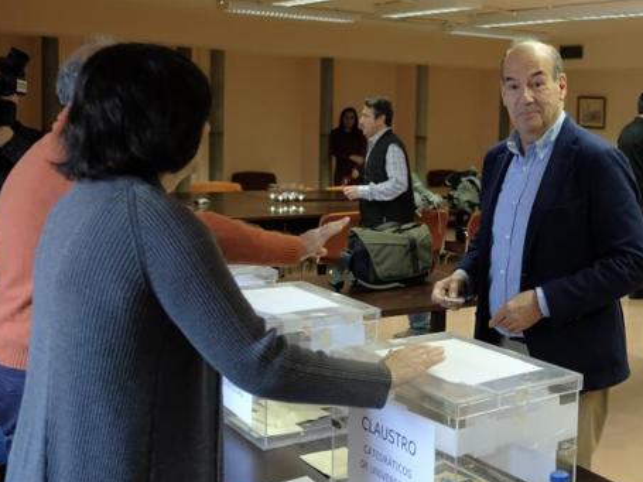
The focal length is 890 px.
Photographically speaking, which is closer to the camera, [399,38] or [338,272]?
[338,272]

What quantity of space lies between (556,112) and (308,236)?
727 mm

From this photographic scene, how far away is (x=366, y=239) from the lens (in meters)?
4.16

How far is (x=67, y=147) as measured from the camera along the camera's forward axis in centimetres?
136

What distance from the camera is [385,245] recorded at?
418 cm

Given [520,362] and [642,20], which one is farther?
[642,20]

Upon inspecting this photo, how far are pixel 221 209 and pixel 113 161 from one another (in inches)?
215

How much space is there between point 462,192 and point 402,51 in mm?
3134

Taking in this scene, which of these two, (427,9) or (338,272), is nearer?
(338,272)

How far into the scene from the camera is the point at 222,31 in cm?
945

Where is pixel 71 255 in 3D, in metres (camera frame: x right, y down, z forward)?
(-0.36, 0.02, 1.31)

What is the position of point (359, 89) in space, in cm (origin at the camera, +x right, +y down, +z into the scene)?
(51, -202, 1194)

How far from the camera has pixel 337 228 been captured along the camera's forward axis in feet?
7.94

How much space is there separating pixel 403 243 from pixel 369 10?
15.5 feet

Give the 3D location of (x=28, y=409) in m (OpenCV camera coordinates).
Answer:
(-0.45, 0.26, 1.39)

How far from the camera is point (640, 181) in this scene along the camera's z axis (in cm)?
718

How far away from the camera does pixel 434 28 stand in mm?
9324

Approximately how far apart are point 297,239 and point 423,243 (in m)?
2.06

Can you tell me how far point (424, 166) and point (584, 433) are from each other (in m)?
9.72

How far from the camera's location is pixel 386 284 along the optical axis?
4235 mm

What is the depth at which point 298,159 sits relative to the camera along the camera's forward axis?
11668mm

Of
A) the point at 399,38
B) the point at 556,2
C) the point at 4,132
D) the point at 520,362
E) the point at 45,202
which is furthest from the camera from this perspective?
the point at 399,38

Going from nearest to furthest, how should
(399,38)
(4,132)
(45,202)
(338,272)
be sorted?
(45,202) → (4,132) → (338,272) → (399,38)
